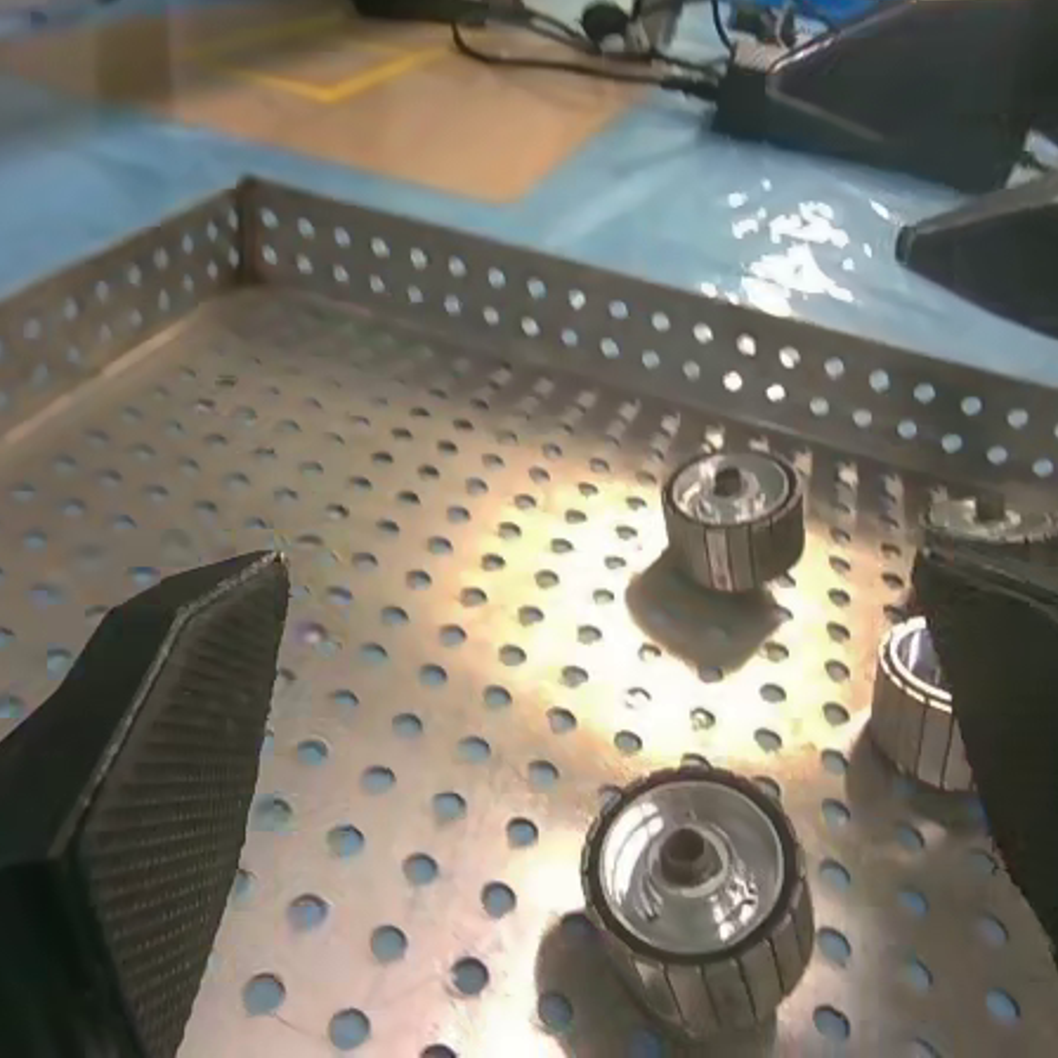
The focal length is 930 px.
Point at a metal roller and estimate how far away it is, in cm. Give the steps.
Pixel: (697, 893)
Edge pixels: (598, 924), (803, 878)
Span in pixels = √((803 − 598)² + (924 − 878)²) = 210 px
True span ≈ 3.3 cm
Distance from the camera = focal length × true span ÷ span in pixels = 930 × 3.3 ÷ 210 = 14.6 cm
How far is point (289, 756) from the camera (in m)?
0.181
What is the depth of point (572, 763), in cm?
19.2
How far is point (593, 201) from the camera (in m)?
0.483
